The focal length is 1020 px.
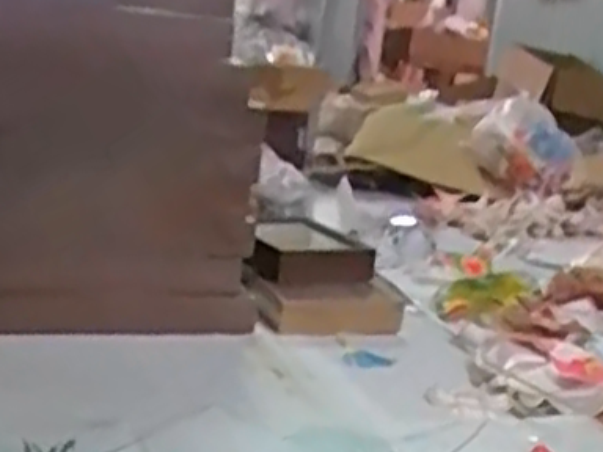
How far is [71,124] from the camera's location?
1200mm

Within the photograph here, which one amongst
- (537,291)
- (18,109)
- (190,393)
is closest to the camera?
(190,393)

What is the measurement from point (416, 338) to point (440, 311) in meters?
0.10

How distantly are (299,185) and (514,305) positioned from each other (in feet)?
1.69

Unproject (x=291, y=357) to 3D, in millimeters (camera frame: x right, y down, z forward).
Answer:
(-12, 153, 1180)

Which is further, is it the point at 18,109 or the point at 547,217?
the point at 547,217

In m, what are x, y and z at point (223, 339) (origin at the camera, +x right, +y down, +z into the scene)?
(-0.091, 0.134, 1.194)

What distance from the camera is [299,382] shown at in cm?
110.6

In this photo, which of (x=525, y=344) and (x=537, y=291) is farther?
(x=537, y=291)

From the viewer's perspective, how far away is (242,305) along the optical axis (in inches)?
47.56

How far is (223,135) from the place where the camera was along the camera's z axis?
126.5 centimetres

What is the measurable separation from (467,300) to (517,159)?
969 mm

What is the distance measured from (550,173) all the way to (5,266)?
148.8 centimetres

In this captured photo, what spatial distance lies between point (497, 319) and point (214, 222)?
40.3cm

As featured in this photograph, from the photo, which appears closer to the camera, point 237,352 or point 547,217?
point 237,352

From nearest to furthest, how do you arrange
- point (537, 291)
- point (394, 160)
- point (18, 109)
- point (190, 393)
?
1. point (190, 393)
2. point (18, 109)
3. point (537, 291)
4. point (394, 160)

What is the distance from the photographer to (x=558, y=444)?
1.00 m

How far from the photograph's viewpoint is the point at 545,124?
93.61 inches

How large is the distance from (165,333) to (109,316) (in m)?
0.07

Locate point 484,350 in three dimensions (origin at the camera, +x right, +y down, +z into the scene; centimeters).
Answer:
(22.1, 15.1, 122.3)

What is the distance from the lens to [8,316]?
1.13 meters

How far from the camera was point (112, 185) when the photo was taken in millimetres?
1250

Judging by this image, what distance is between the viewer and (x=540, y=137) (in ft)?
7.82
